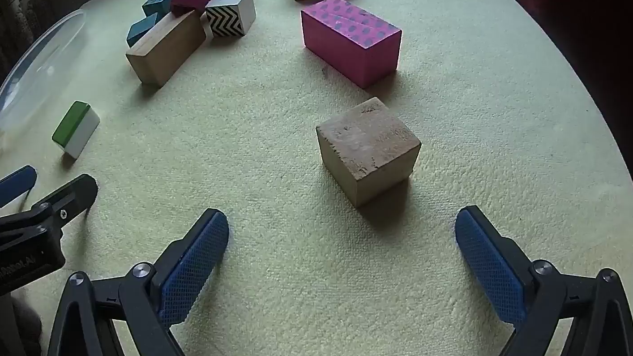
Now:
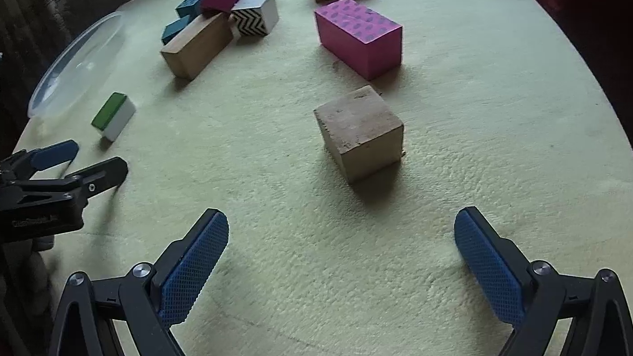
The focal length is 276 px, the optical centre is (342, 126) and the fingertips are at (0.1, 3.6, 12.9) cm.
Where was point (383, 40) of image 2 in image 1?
[382, 45]
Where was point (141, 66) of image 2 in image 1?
[104, 71]
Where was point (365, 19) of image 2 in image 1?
[360, 21]
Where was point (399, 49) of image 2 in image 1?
[397, 54]
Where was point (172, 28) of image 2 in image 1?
[138, 27]
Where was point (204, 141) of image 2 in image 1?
[180, 160]
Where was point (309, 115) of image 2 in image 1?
[300, 129]
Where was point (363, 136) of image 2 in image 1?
[380, 158]
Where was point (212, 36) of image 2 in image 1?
[183, 37]
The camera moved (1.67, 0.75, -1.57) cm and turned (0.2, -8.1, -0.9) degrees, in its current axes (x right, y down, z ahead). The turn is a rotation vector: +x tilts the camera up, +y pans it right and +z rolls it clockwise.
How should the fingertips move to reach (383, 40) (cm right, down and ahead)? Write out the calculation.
Match in image 1: (382, 45)
Lens distortion: small
Without the rotation = (382, 45) rotated by (-0.2, 8.1, 0.9) degrees = (424, 44)
Shift in x = 424 − 383 = 41 px
Pixels from centre = 424 − 342 = 82 px
Depth = (focal length × move right − pixels from centre × move ahead) / shift = (276 × 1.67 − 82 × (-1.57)) / 41 = (460.92 − (-128.74)) / 41 = 589.66 / 41 = 14.4 cm
Right of the camera = (x − centre x) × depth / focal length = (383 − 342) × 14.4 / 276 = 2.1 cm
Down from the camera = (y − centre y) × depth / focal length = (40 − 126) × 14.4 / 276 = -4.5 cm
Offset = (right, down, depth) − fingertips = (2.1, -4.5, 14.4) − (0.1, 3.6, 12.9) = (2.0, -8.1, 1.5) cm
Is that point where the fingertips would close? no
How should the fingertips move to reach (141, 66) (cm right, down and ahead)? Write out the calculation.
Match in image 1: (104, 71)
Lens distortion: too large to triangulate
Depth by eye ≈ 22.6 cm
Right of the camera ≈ -21.0 cm
Down from the camera ≈ -6.2 cm
Offset = (right, down, depth) − fingertips = (-21.0, -6.2, 22.6) − (0.1, 3.6, 12.9) = (-21.1, -9.8, 9.7) cm
Is that point where the fingertips would close? no
